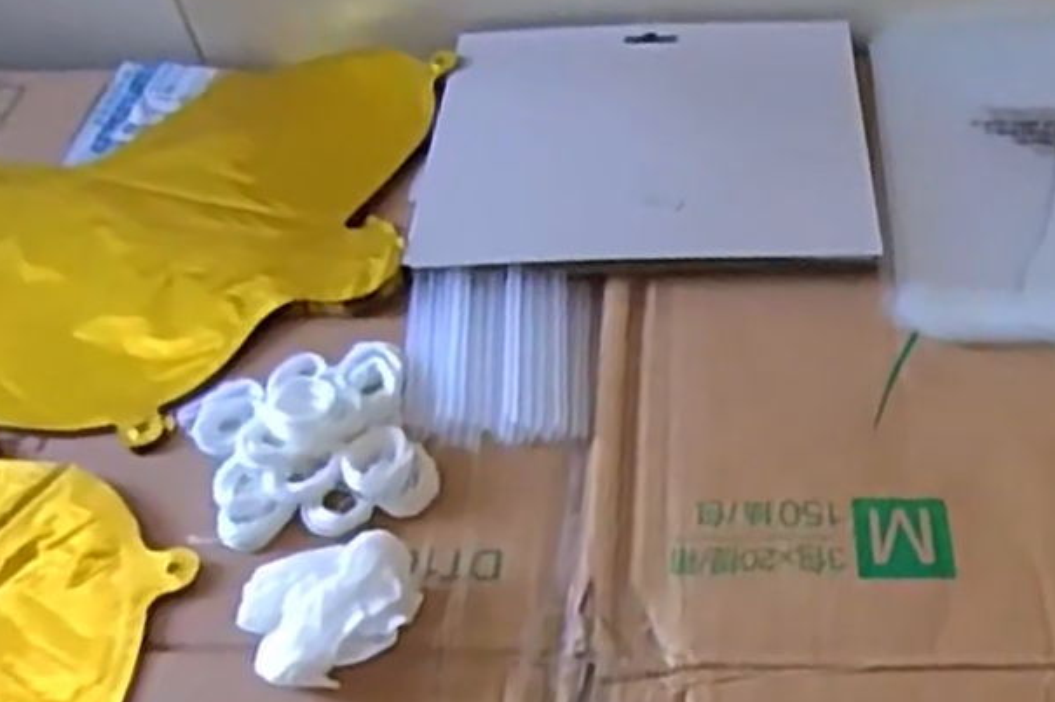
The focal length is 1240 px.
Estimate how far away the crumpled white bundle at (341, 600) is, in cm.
40.1
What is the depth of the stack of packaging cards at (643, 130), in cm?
56.1
